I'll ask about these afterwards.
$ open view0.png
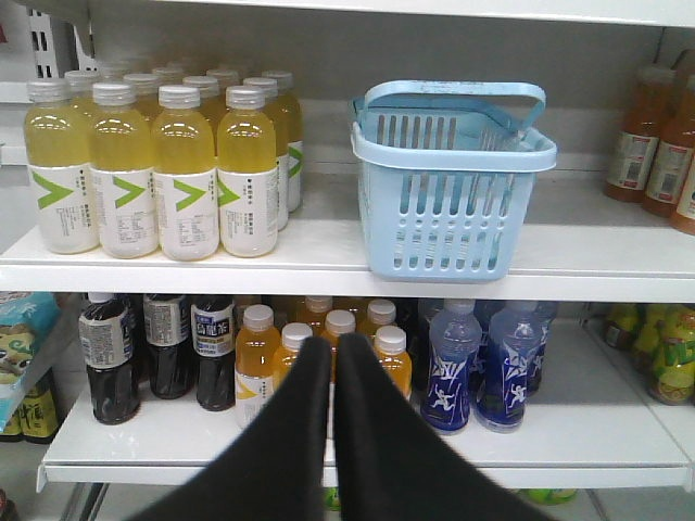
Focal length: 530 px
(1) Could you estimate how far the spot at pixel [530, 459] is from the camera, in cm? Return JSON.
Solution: {"answer_cm": 74.0}
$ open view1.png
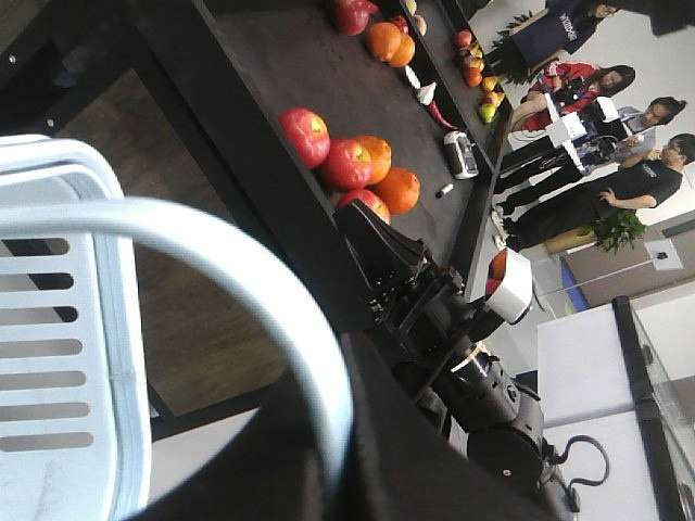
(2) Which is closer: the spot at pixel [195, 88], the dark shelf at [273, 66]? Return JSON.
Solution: {"answer": "spot at pixel [195, 88]"}
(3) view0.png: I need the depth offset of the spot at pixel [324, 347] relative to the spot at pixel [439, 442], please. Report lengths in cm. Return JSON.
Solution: {"answer_cm": 3.2}
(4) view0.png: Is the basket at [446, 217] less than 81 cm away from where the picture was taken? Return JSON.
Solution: {"answer": true}
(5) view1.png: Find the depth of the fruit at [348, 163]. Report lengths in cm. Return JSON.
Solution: {"answer_cm": 92.8}
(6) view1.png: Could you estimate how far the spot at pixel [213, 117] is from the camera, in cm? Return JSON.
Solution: {"answer_cm": 75.5}
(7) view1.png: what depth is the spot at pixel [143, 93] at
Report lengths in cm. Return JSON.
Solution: {"answer_cm": 83.2}
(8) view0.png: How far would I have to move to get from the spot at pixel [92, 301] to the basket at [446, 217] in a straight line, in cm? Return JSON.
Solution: {"answer_cm": 47.6}
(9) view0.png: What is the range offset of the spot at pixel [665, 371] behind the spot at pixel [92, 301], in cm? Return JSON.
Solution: {"answer_cm": 12.5}
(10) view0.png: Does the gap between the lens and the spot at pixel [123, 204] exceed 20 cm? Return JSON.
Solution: {"answer": true}
